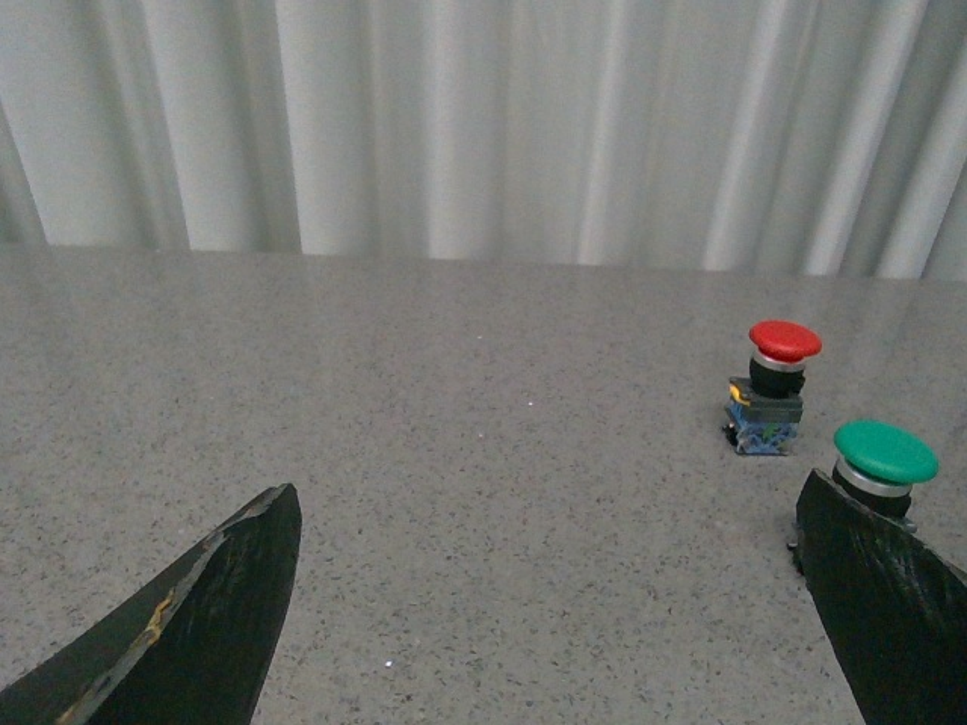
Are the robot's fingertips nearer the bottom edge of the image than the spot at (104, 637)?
no
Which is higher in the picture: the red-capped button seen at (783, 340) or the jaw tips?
the red-capped button seen at (783, 340)
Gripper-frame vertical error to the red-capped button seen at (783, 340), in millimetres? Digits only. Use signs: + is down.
83
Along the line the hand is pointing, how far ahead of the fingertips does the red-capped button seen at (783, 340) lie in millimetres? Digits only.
221
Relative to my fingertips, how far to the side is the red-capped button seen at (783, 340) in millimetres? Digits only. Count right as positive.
159
